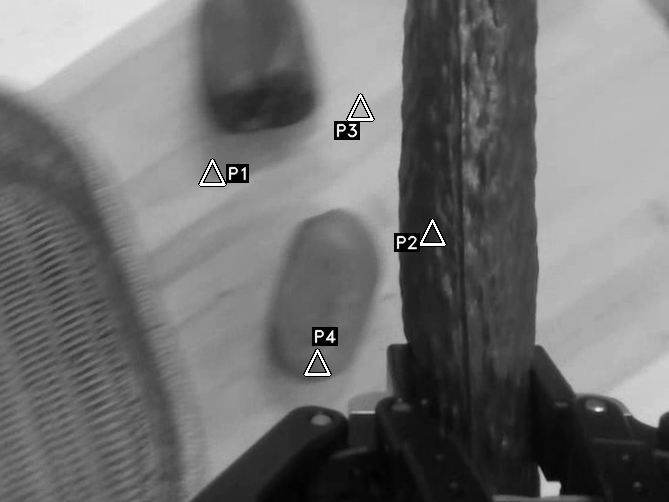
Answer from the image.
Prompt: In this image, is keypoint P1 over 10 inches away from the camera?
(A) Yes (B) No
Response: A

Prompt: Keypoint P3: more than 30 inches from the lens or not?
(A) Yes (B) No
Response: B

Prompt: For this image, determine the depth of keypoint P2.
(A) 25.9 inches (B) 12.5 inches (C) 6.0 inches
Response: C

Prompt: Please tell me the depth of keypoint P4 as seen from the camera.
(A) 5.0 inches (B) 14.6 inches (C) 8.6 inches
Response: B

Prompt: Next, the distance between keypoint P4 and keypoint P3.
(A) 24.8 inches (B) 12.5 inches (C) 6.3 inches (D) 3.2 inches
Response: C

